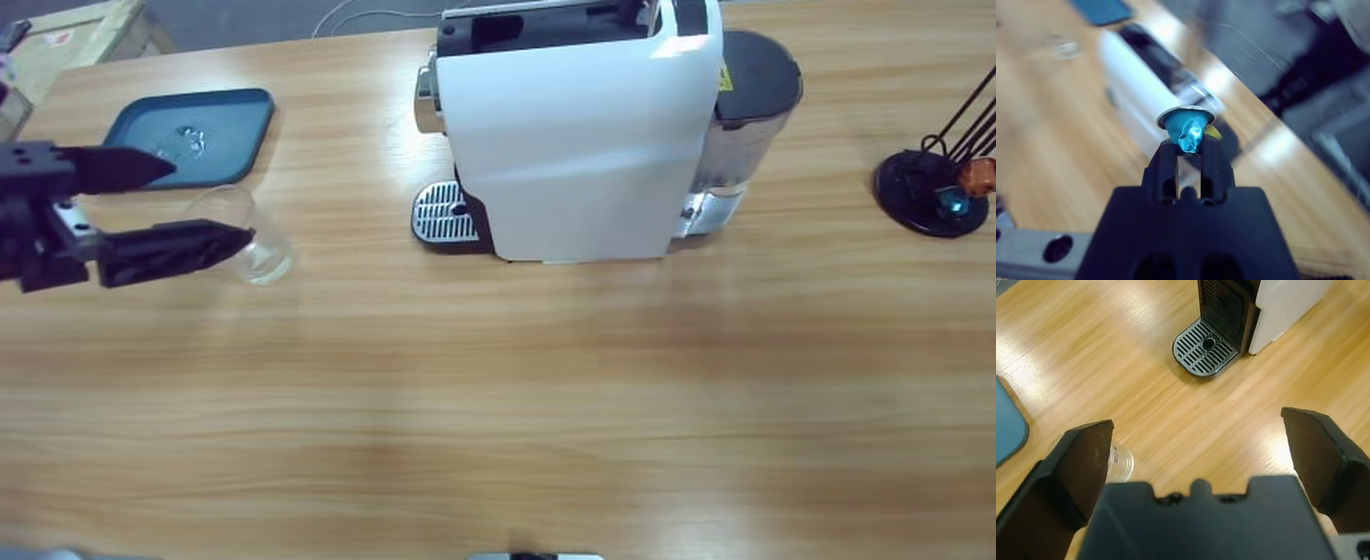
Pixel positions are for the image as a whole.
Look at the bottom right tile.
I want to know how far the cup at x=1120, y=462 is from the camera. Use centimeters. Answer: That's 26.6 cm.
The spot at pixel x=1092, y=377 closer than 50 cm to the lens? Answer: Yes.
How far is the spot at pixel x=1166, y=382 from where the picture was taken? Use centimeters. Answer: About 34.4 cm from the camera.
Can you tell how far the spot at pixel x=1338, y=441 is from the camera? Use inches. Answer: Maybe 2.9 in.
